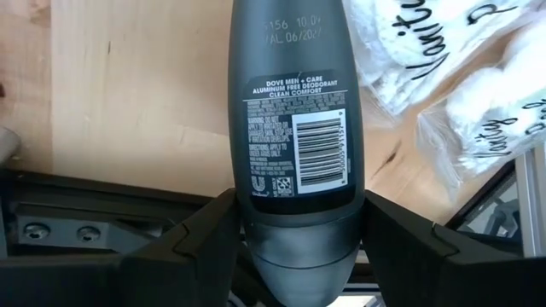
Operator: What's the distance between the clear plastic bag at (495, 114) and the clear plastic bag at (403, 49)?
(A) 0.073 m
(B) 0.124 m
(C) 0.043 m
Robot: A
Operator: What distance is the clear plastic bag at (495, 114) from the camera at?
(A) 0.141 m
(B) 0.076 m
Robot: A
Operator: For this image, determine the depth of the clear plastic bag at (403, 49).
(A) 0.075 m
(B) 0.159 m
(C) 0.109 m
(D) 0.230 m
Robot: C
